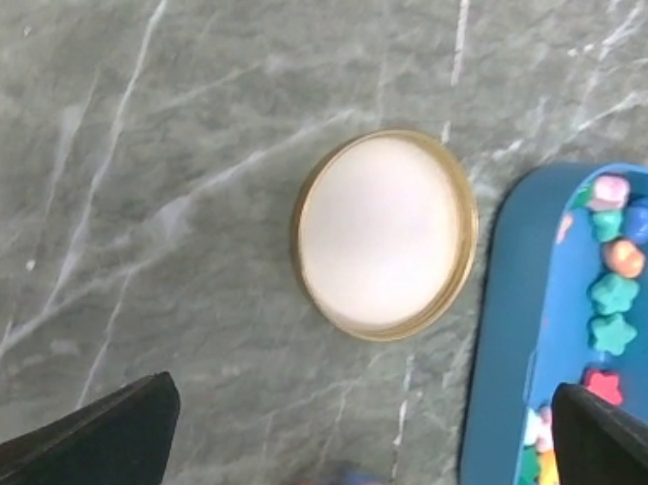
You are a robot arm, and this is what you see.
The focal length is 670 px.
what depth is pixel column 330, row 403 at
Roughly is fine. Reply in plain English. Roughly 0.28 meters.
farther from camera: pixel column 285, row 155 or pixel column 604, row 160? Reply in plain English. The farther one is pixel column 604, row 160.
Depth to pixel column 182, row 343, please. Roughly is fine. Reply in plain English. Estimated at 0.25 meters.
What is the depth value of pixel column 432, row 369? Roughly is fine. Reply in plain English. Looks like 0.31 meters.
What's the range from the camera to pixel column 165, row 443? Roughly is fine. Reply in plain English. Maybe 0.15 meters.
From the camera, how far is pixel column 340, row 53? Roughly is fine. Reply in plain English. It's roughly 0.26 meters from the lens.
Give the 3D distance separating pixel column 340, row 53 and pixel column 432, row 369. Roughly is fine. Reply in plain English. Around 0.14 meters, point to point.
